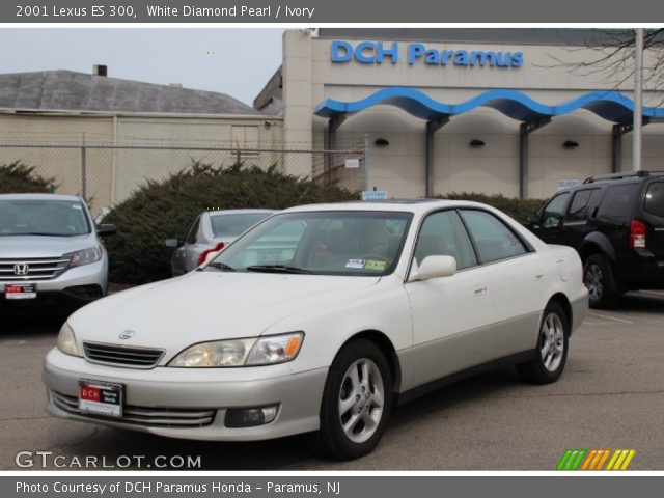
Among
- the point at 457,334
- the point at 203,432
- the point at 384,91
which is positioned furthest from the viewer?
the point at 384,91

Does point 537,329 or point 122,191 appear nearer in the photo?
point 537,329

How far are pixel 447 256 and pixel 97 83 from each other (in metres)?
28.1

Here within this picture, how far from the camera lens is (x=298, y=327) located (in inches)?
163

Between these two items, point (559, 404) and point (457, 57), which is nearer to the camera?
point (559, 404)

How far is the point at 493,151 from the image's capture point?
2466cm

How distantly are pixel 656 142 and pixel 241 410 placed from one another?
24.5 metres

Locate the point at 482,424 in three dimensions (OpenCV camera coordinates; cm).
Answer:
(101, 118, 521)

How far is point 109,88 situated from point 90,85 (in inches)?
28.8

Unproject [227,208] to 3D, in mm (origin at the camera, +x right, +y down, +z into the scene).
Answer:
(-1898, -746, 14117)

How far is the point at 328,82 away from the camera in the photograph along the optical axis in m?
23.3

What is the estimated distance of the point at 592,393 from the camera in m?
6.07

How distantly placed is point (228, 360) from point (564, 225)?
8.81 meters

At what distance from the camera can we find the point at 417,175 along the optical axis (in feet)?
79.7

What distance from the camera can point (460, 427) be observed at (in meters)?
5.14

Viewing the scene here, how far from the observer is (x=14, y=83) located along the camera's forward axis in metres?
29.6

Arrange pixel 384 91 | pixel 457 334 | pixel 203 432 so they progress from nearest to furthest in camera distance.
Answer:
pixel 203 432, pixel 457 334, pixel 384 91

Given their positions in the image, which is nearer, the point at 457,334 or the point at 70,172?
the point at 457,334

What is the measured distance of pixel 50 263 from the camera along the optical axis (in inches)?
344

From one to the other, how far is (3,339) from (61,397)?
5.04m

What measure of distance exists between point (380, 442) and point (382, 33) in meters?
20.7

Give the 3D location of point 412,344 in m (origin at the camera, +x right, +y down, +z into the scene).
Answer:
(0.50, 0.60, 4.83)

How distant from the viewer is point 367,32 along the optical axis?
23.8 metres
